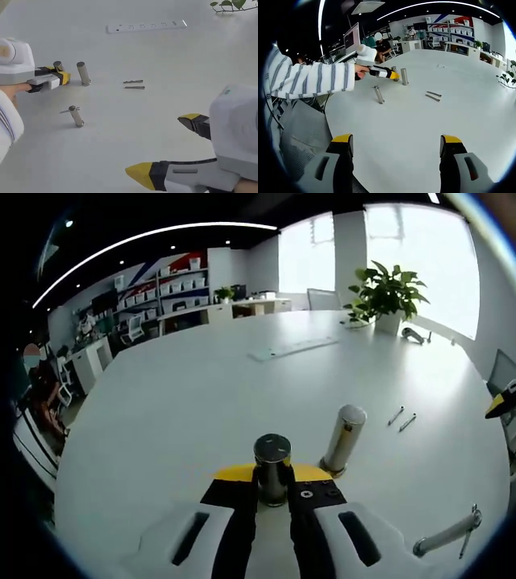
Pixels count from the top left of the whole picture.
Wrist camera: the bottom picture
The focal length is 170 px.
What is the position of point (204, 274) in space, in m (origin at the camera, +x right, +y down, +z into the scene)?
(-1.888, -3.339, 3.804)

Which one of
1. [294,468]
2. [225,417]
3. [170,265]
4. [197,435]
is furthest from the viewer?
[170,265]

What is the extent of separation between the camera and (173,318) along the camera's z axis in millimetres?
3742

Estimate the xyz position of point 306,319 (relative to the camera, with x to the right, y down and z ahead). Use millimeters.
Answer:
(177, -343, 770)

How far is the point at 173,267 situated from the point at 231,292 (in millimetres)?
2878

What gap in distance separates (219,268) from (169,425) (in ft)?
17.64

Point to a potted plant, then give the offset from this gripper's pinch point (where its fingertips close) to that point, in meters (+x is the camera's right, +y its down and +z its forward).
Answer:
(387, 292), offset (0.516, -0.489, 0.419)

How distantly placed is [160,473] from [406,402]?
1.116 ft

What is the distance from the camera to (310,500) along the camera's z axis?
0.07m

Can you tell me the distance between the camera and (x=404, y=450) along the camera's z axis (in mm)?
137

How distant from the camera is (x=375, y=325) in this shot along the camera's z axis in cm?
69.2

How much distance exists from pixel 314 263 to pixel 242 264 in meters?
2.77

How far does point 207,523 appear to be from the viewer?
0.151 ft

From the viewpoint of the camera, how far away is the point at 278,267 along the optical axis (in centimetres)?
342.0

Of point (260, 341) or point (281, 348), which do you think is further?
point (260, 341)

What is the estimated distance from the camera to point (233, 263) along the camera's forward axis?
407.4 centimetres

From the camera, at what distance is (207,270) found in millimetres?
3744

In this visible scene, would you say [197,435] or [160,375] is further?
[160,375]
